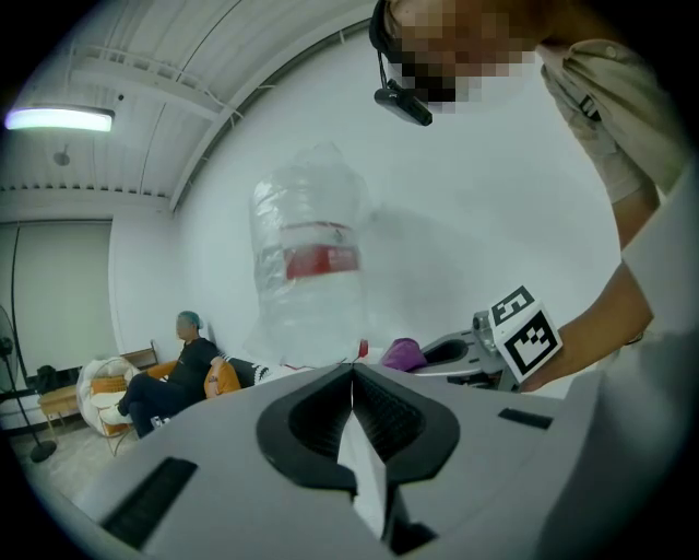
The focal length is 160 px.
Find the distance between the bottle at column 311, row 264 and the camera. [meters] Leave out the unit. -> 0.287
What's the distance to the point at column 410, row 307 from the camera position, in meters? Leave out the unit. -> 0.518
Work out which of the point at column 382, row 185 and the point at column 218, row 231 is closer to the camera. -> point at column 382, row 185
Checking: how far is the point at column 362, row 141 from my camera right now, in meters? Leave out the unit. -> 0.547
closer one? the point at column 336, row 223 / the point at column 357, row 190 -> point at column 336, row 223
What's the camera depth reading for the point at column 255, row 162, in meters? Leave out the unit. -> 0.860
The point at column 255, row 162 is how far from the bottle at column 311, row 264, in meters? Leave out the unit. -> 1.095
